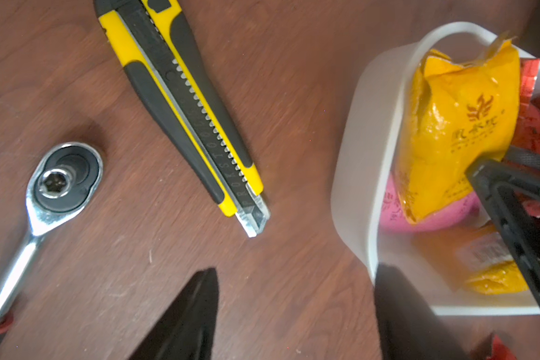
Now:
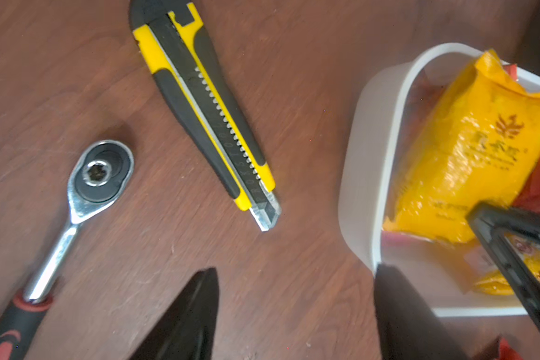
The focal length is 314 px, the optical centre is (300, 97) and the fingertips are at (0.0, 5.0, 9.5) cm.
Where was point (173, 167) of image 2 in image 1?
[150, 170]
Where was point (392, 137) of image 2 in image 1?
[394, 127]
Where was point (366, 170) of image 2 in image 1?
[362, 166]
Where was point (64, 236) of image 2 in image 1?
[24, 250]
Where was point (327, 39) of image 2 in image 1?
[321, 27]
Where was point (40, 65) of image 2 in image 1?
out of view
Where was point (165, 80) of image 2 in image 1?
[137, 73]
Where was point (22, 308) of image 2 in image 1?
out of view
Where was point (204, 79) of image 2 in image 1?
[182, 73]
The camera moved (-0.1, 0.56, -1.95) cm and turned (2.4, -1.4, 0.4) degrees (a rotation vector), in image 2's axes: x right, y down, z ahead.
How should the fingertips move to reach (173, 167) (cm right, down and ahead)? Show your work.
In image 1: (150, 170)
Lens distortion: small
Without the rotation = (150, 170) rotated by (-2.4, 1.4, -0.4) degrees = (158, 184)
Disparity in y = 184 − 167 = 17 px
Pixels from centre = 184 − 97 = 87 px
Depth = (focal length × move down − pixels from centre × move ahead) ÷ disparity = (314 × 0.56 − 87 × (-1.95)) ÷ 17 = (175.84 − (-169.65)) ÷ 17 = 345.49 ÷ 17 = 20.3 cm
Right of the camera ≈ -8.2 cm
Down from the camera ≈ 4.2 cm
From the fingertips = (right, down, depth) − fingertips = (-8.2, 4.2, 20.3) − (0.0, 5.0, 9.5) = (-8.2, -0.8, 10.8) cm
Between the fingers? no
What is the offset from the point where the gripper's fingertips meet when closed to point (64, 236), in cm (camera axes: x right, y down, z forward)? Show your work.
In image 1: (24, 250)
Lens distortion: small
Without the rotation = (24, 250) rotated by (-2.4, 1.4, -0.4) degrees = (33, 265)
Disparity in x = 33 − 64 = -31 px
Pixels from centre = 33 − 300 = -267 px
Depth = (focal length × move right − pixels from centre × move ahead) ÷ disparity = (314 × (-0.1) − (-267) × (-1.95)) ÷ (-31) = (-31.4 − 520.65) ÷ (-31) = -552.05 ÷ (-31) = 17.8 cm
Right of the camera ≈ -13.4 cm
Down from the camera ≈ 7.3 cm
From the fingertips = (right, down, depth) − fingertips = (-13.4, 7.3, 17.8) − (0.0, 5.0, 9.5) = (-13.4, 2.3, 8.3) cm
Between the fingers? no
